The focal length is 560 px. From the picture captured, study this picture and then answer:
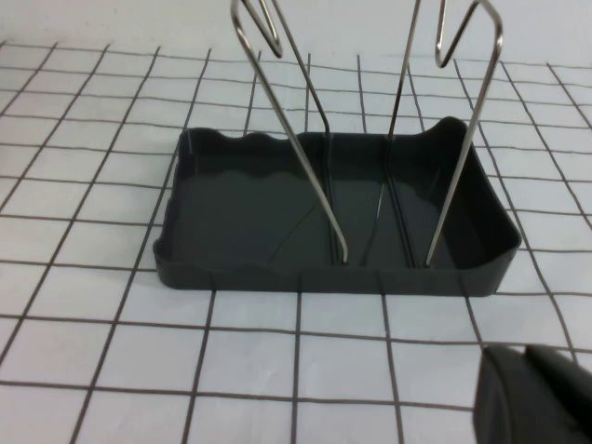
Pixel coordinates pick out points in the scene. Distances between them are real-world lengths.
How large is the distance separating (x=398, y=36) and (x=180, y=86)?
215 mm

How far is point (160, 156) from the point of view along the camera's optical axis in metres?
0.428

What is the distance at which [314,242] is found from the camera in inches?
14.67

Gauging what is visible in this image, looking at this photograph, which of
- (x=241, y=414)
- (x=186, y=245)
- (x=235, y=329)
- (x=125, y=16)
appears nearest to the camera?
(x=241, y=414)

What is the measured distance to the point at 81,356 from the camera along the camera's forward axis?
295 mm

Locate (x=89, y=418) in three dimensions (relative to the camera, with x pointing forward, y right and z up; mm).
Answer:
(269, -98, -94)

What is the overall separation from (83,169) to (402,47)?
0.328 metres

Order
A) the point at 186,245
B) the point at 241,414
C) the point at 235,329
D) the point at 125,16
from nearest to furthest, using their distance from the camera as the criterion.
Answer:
the point at 241,414 < the point at 235,329 < the point at 186,245 < the point at 125,16

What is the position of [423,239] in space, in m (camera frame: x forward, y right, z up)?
(0.383, 0.087, -0.012)

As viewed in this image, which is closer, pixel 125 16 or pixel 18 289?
pixel 18 289

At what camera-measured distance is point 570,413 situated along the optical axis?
8.8 cm

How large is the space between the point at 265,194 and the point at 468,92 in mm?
244

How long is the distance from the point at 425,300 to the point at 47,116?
0.329m

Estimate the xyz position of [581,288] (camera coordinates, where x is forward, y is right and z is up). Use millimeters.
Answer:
(359, 180, -42)

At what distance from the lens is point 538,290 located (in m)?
0.353

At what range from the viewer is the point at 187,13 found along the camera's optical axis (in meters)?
0.541

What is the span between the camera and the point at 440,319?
328 millimetres

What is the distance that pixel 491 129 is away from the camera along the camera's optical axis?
0.491 meters

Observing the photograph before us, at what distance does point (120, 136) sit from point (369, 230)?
20.9 cm

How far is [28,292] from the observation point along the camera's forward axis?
12.72 inches

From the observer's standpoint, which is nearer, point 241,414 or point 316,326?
point 241,414

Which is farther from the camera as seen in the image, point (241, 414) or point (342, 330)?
point (342, 330)

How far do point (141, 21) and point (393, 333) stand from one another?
399mm
